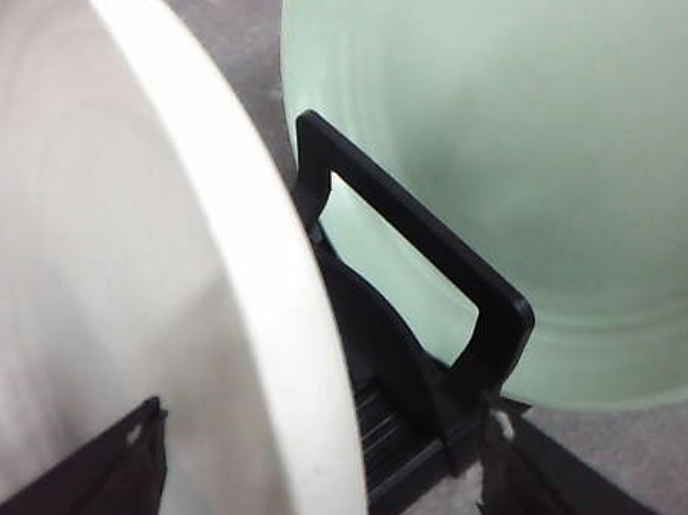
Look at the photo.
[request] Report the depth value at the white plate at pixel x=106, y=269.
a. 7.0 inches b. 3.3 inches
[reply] a.
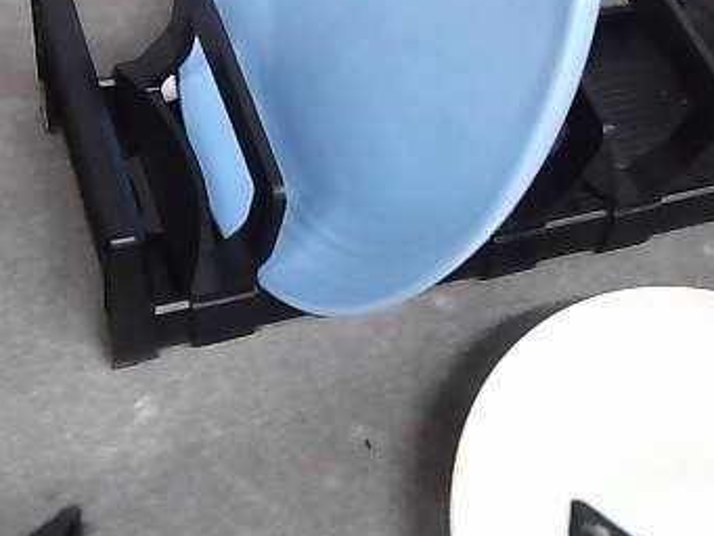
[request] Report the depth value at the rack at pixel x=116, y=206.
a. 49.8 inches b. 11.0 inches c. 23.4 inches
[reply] b.
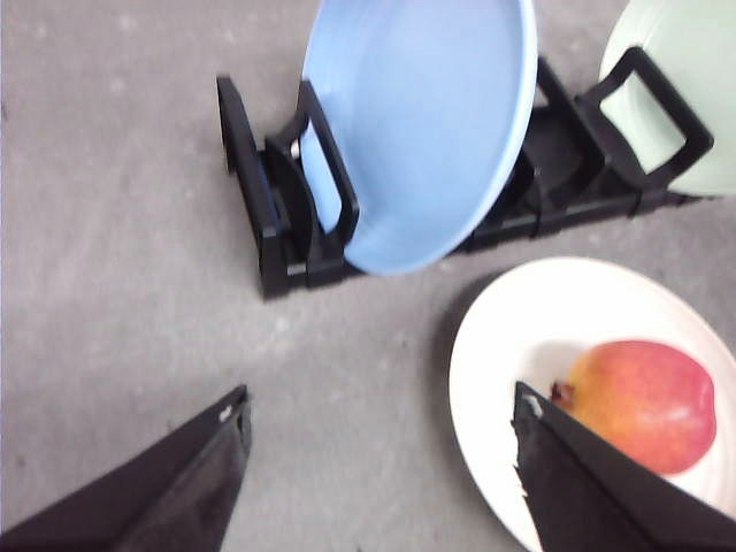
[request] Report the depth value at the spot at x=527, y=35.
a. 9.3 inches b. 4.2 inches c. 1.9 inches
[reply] a.
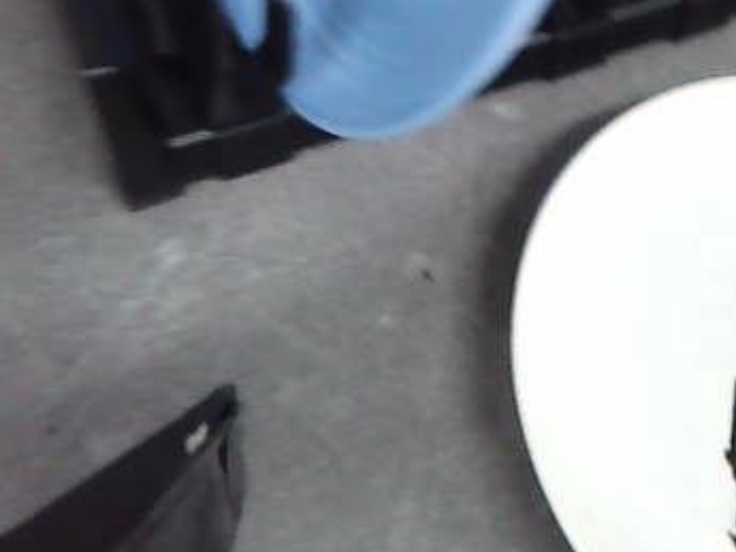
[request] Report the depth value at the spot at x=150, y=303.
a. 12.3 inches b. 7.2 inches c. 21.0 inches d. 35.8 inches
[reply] a.
